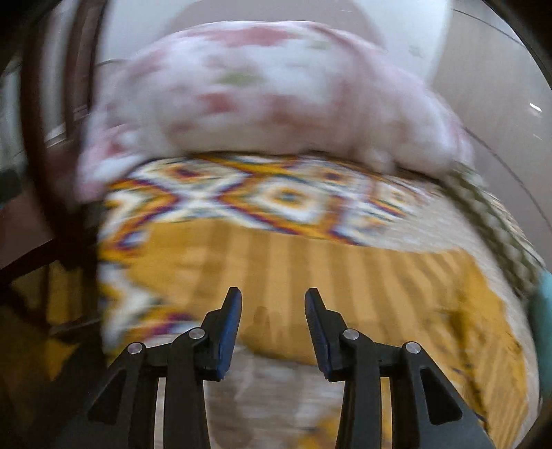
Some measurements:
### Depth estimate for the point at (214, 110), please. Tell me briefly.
In camera coordinates, the point at (214, 110) has a depth of 0.242 m.

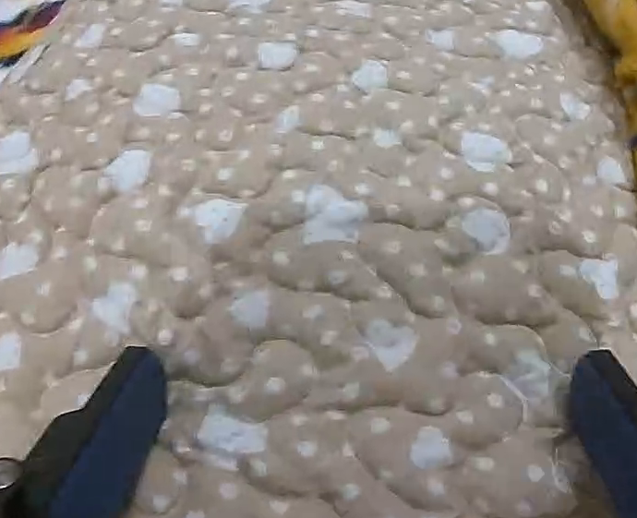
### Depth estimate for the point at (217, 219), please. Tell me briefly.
In camera coordinates, the point at (217, 219) has a depth of 0.133 m.

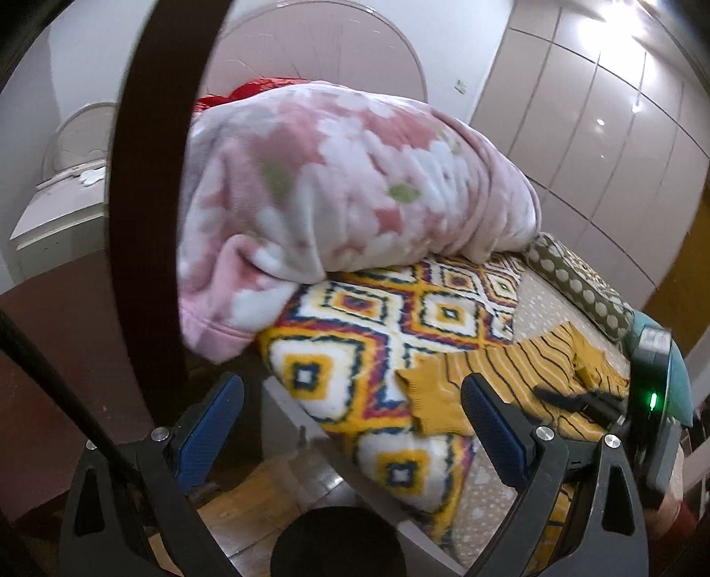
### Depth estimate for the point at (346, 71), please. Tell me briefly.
In camera coordinates, the point at (346, 71) has a depth of 0.850 m.

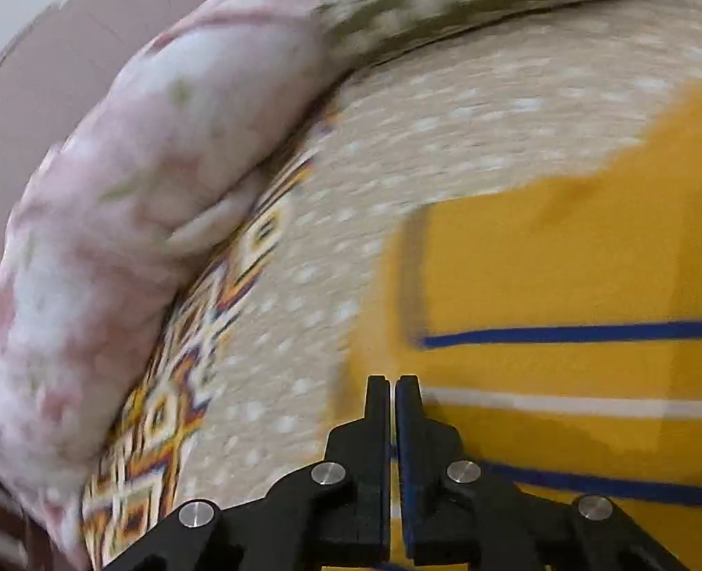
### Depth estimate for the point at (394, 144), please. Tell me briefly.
In camera coordinates, the point at (394, 144) has a depth of 0.353 m.

